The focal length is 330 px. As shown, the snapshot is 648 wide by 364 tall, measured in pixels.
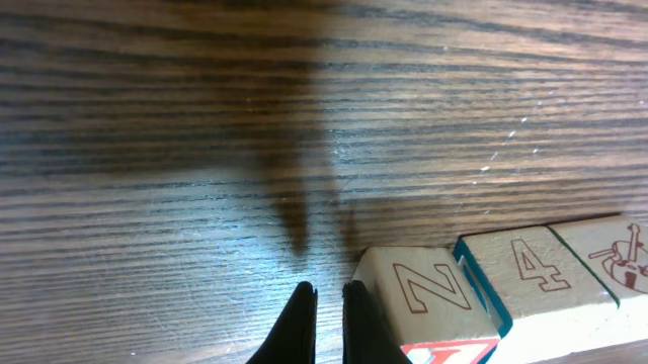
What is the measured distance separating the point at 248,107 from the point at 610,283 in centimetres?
11.0

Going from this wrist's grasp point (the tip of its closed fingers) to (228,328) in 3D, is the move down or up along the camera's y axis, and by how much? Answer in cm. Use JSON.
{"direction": "down", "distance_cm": 1.9}

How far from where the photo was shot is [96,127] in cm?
6.5

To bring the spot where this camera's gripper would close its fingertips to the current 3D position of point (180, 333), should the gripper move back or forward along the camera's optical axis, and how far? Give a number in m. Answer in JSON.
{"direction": "forward", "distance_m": 0.021}

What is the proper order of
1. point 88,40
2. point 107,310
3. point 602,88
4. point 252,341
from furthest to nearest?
point 252,341 > point 107,310 > point 602,88 > point 88,40

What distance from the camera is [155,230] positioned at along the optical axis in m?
0.084

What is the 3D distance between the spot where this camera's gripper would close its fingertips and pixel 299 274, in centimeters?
1.4

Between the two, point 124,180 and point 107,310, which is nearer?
point 124,180

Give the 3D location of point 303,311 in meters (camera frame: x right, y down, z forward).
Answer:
(-0.005, 0.029, 0.074)

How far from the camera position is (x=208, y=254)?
9.3 cm

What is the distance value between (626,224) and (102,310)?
175 millimetres

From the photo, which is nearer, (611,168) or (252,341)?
(611,168)

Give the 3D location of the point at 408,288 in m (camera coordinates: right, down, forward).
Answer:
(0.023, 0.029, 0.091)

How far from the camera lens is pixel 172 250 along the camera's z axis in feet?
0.293

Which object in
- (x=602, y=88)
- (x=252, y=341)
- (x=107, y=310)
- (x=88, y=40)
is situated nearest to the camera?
(x=88, y=40)

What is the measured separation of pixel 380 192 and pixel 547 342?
67mm

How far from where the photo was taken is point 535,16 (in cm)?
6.5

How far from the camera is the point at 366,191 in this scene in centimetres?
8.8

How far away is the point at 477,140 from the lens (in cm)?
8.3

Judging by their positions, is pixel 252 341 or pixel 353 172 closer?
pixel 353 172

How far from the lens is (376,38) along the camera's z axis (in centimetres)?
6.3

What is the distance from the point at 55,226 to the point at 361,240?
79 millimetres

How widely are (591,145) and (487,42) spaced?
5.1 centimetres

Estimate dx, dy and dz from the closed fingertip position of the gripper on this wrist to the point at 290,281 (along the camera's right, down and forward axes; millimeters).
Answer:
(-11, -1, 12)

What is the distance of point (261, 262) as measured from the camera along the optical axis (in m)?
0.099

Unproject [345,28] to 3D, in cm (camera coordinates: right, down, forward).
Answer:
(0.4, -2.9, 6.1)
